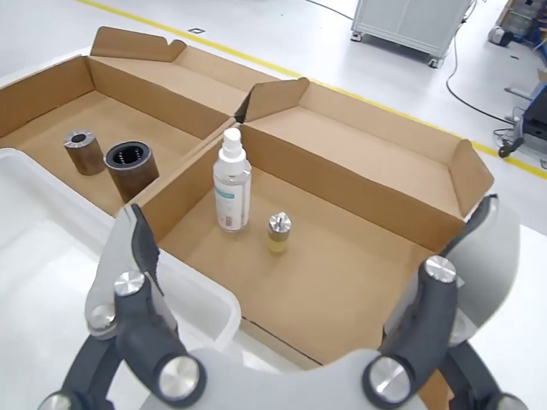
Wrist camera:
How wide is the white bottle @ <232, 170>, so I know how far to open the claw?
Around 38 millimetres

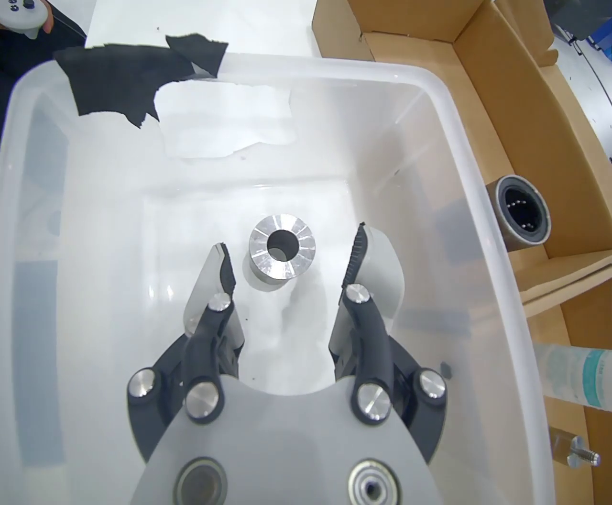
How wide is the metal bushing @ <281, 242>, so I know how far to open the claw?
Around 37 millimetres

